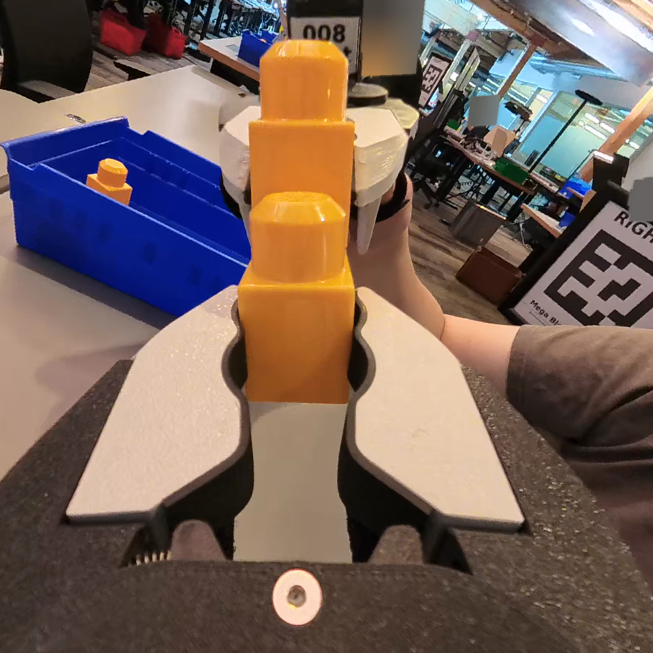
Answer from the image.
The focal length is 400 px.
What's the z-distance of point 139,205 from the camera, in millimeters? It's 539 millimeters away.
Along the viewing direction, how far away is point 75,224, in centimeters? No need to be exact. About 36 centimeters.
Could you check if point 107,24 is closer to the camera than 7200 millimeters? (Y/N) Y.
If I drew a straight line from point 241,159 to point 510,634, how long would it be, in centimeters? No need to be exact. About 15 centimeters, straight-line.
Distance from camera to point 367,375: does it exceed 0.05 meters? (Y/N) Y.
